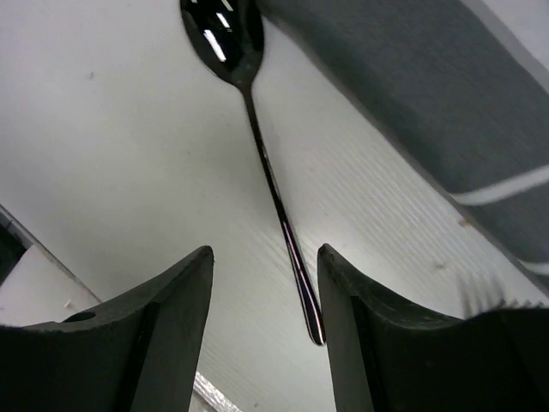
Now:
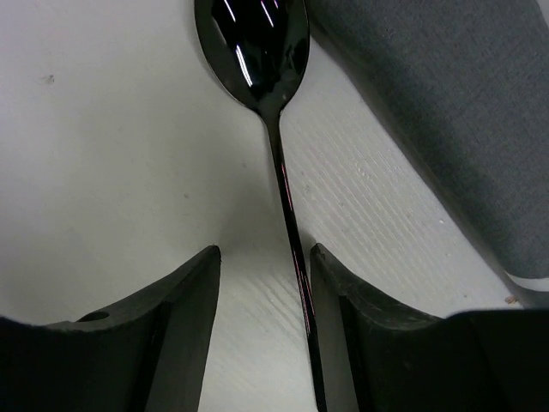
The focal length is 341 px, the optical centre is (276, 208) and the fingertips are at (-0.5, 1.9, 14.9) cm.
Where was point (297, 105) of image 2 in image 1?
[266, 78]
